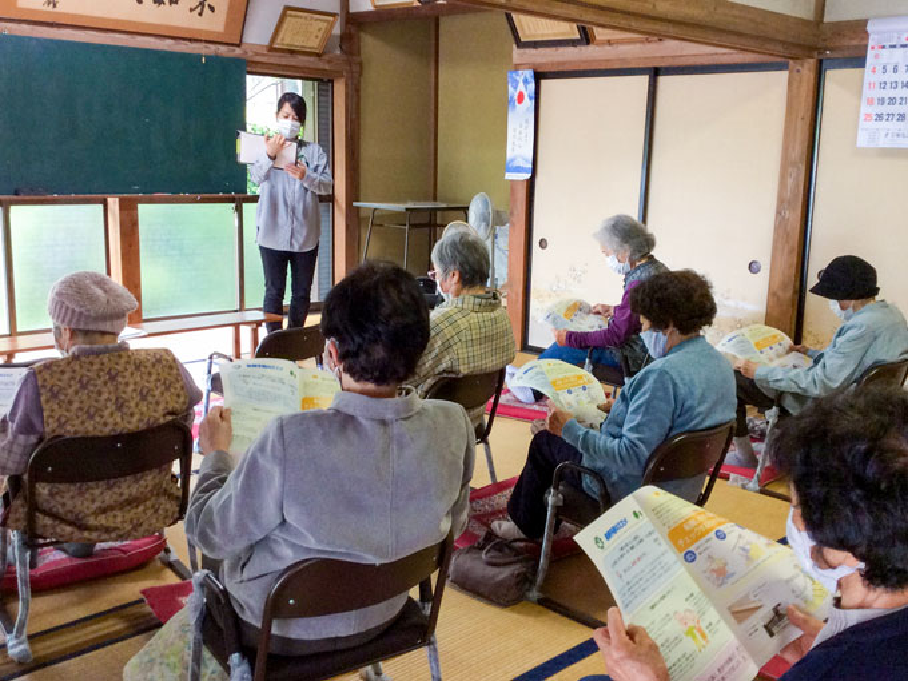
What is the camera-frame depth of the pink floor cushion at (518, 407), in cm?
501.2
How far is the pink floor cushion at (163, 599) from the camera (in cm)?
279.5
